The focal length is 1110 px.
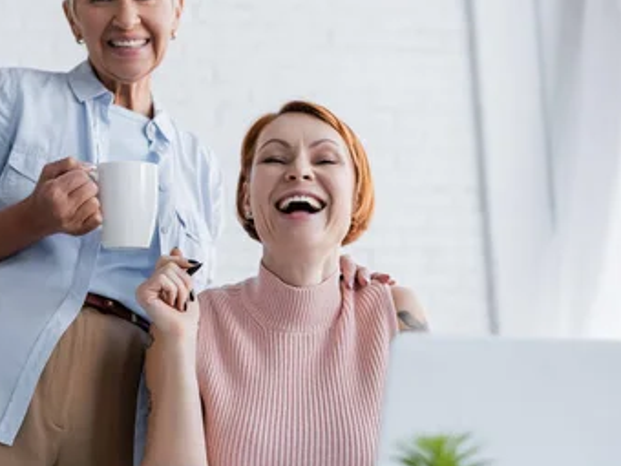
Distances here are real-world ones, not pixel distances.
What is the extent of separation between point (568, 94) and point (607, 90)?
0.28m

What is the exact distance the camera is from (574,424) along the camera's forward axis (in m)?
0.83

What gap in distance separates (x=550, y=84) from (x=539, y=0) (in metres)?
0.29

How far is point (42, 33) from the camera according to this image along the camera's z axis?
3420 mm

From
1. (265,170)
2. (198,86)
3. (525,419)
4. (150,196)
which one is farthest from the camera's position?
(198,86)

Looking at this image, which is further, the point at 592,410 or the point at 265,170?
the point at 265,170

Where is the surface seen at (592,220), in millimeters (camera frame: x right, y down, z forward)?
(867, -39, 3466)

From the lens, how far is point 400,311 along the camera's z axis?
5.38 ft

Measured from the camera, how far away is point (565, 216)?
364 centimetres

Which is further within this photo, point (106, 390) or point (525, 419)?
point (106, 390)

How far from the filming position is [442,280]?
11.8ft

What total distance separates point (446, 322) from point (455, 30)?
3.25 ft

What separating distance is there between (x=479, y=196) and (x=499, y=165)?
12 centimetres

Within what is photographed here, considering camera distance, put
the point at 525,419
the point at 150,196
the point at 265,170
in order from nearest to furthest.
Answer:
the point at 525,419 < the point at 150,196 < the point at 265,170

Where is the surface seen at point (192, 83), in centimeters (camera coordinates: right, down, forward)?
(-37, -47, 352)

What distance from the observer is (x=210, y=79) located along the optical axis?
11.6 feet

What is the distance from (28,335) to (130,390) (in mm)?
165

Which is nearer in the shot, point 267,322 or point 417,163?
point 267,322

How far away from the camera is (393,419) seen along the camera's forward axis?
75cm

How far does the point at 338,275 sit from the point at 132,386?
0.37 m

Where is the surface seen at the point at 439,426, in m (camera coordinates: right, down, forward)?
(0.09, 0.13, 0.77)

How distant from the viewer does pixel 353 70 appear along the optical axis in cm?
367

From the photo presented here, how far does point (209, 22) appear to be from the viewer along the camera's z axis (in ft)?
11.7
